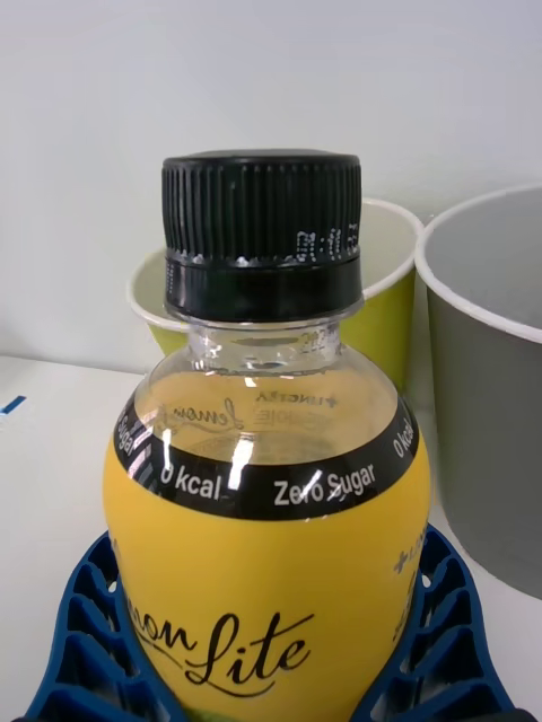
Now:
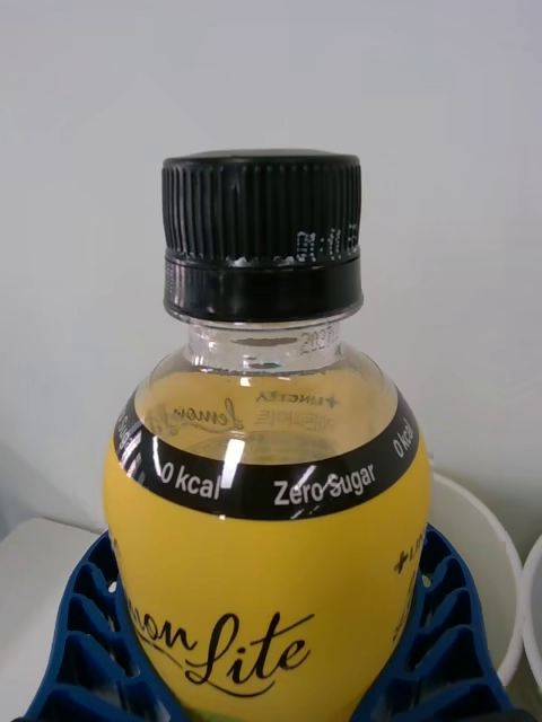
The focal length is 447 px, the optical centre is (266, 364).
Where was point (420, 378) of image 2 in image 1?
[346, 63]
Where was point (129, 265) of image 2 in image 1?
out of view
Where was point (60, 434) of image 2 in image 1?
out of view
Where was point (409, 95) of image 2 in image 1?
out of view
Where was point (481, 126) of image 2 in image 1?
out of view
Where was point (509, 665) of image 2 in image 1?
[399, 272]
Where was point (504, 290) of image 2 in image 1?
out of view
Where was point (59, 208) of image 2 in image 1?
out of view
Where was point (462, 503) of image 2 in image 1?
[380, 212]
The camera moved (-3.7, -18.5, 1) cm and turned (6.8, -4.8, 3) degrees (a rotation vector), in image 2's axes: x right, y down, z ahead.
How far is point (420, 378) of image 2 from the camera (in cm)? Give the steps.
Match in image 1: (346, 63)
Lens distortion: small
Without the rotation = (346, 63) rotated by (-6.8, 4.8, -3) degrees = (365, 126)
Disparity in y = 126 - 378 = -252 px
Pixels from centre = 126 - 364 = -238 px
Depth = (focal length · move down - pixels from centre · move ahead) / disparity = (447 · (-18.5) - (-238) · 1) / (-252) = (-8269.5 - (-238)) / (-252) = -8031.5 / (-252) = 31.9 cm
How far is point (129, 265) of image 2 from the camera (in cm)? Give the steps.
Match in image 1: out of view, so can't triangulate
Depth by eye ≈ 38.2 cm
